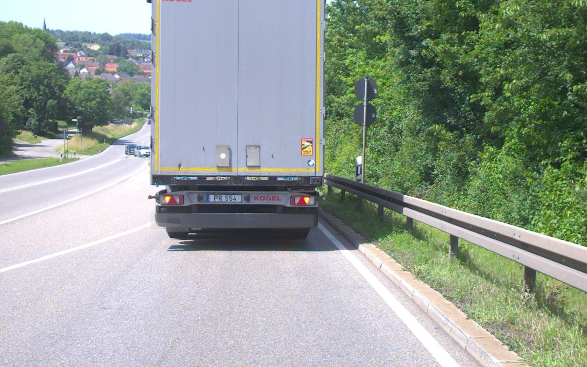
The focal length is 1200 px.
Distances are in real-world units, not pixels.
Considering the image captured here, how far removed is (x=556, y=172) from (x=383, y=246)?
3849mm

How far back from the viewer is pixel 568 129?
20791 mm

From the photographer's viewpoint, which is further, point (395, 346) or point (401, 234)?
point (401, 234)

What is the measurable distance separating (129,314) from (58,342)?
1.64m

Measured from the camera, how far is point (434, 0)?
29.2 m

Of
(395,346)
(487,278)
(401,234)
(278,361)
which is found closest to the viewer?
(278,361)

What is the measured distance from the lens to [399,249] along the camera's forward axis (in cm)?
1677

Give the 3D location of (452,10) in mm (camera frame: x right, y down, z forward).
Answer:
(3464, -3747, 26113)

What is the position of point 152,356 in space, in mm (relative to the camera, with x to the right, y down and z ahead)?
(-1026, 1252, 8728)

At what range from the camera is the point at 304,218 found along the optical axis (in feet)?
57.4

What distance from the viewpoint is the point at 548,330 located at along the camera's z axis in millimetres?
9688

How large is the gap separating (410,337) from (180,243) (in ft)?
31.9

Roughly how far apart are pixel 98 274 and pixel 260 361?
239 inches

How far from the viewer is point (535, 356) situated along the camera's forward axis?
815 cm

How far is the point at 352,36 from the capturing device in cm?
4523

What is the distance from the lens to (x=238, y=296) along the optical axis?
40.5 feet

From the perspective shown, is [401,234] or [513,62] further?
[513,62]

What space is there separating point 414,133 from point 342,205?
8560 millimetres

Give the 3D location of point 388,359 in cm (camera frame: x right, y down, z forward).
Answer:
(70, 129, 885)

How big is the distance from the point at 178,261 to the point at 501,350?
7962 mm

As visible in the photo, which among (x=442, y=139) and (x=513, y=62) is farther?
(x=442, y=139)

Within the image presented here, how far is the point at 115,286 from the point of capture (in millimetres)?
13036

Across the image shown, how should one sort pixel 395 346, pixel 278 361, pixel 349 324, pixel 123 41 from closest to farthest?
pixel 278 361
pixel 395 346
pixel 349 324
pixel 123 41
